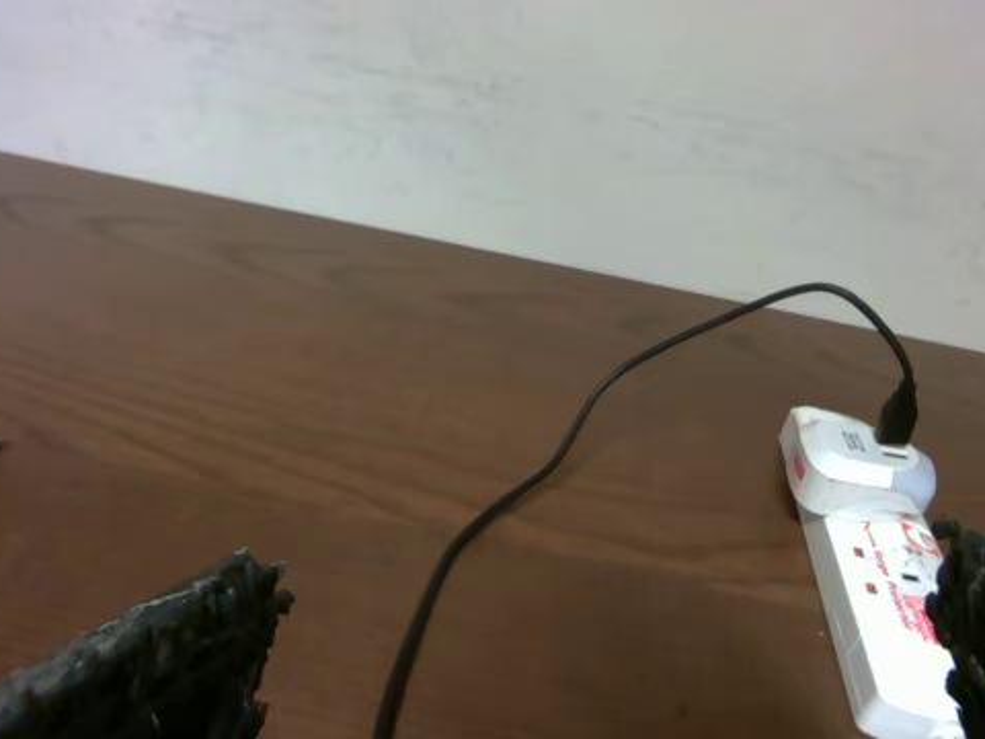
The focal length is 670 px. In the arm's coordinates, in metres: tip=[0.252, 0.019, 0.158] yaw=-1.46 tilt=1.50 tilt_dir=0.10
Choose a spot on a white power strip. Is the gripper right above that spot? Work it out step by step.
White power strip: at (860, 483)
Spot straight below the gripper: below the picture
Gap right in the picture ≈ 0.152 m
Gap up in the picture ≈ 0.193 m
Picture right, in the arm's axes = (cos(yaw), sin(yaw)) = (cos(-1.46), sin(-1.46)) = (0.111, -0.994)
Picture up, in the arm's axes = (-sin(yaw), cos(yaw)) = (0.994, 0.111)
Move = gap right × picture right + gap up × picture up = 0.152 × (0.111, -0.994) + 0.193 × (0.994, 0.111) = (0.209, -0.130) m
New position = tip + move = (0.252, 0.019) + (0.209, -0.130) = (0.461, -0.111) m
Length of the move = √(0.209² + (-0.130)²) = 0.246 m
Lined up (within 0.02 m)? 0.246 ≥ 0.02, so no
